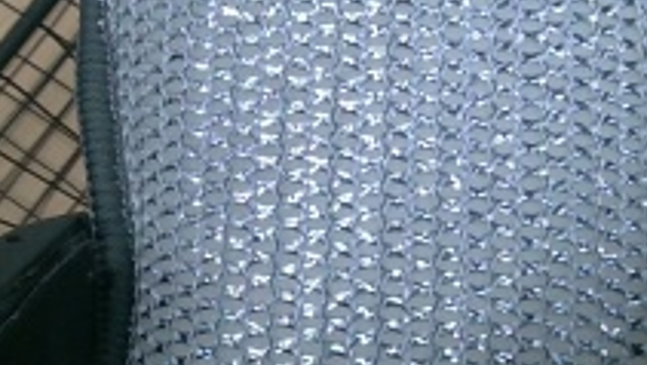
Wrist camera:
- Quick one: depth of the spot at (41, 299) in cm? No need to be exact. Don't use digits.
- Seven centimetres.
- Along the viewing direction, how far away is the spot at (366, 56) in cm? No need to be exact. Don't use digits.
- Eight centimetres.
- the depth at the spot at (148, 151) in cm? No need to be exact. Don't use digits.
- Eight centimetres.
